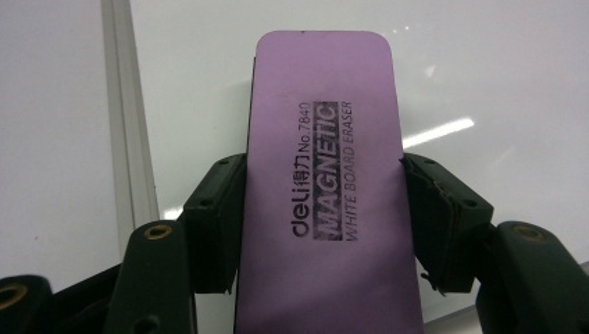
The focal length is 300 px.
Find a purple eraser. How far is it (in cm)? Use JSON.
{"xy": [328, 280], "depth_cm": 7.6}
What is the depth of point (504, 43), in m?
0.150
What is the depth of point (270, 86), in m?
0.094
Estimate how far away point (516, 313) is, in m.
0.051
